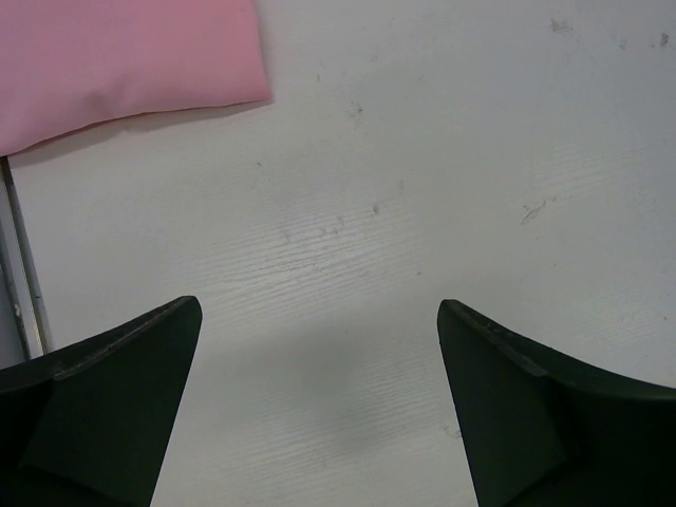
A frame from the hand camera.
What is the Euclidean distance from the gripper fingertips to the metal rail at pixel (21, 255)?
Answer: 12.0in, roughly.
